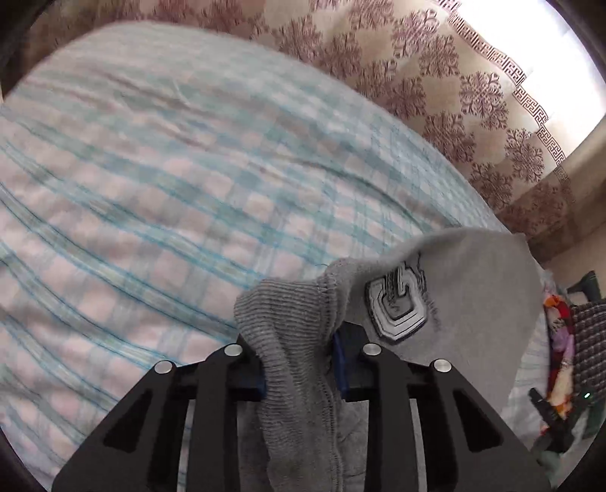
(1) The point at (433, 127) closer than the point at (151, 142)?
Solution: no
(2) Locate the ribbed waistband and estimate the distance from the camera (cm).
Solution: (288, 314), 8.6 centimetres
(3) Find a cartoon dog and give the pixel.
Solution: no cartoon dog in this image
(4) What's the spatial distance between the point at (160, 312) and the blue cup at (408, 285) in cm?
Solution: blue cup not visible
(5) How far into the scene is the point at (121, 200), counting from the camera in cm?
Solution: 11.3 centimetres
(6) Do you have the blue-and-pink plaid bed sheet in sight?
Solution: yes
